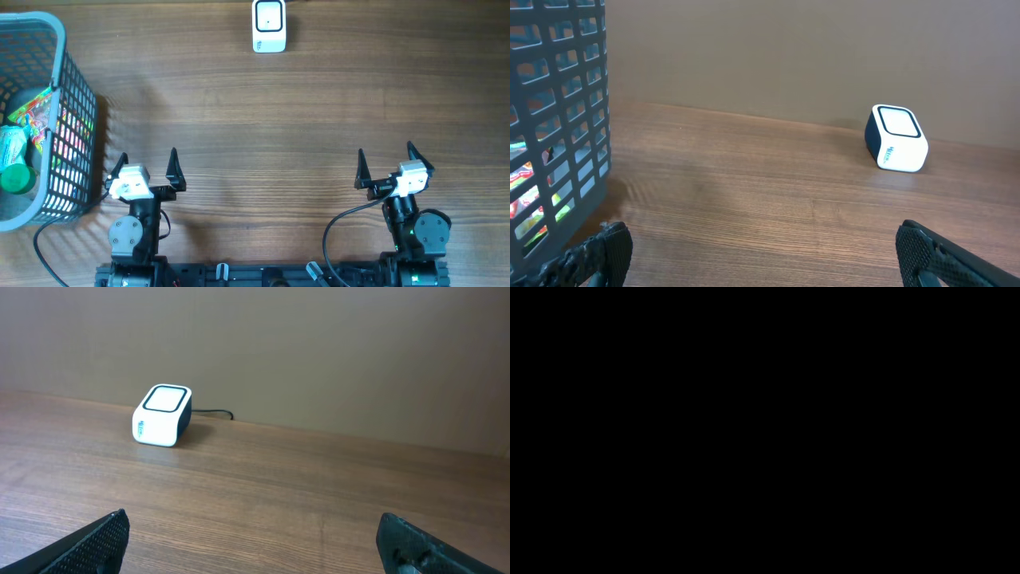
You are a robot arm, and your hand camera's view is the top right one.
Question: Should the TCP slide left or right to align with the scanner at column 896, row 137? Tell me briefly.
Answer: Looks like right.

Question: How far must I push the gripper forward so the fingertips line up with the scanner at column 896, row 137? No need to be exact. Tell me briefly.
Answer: Around 36 centimetres to go.

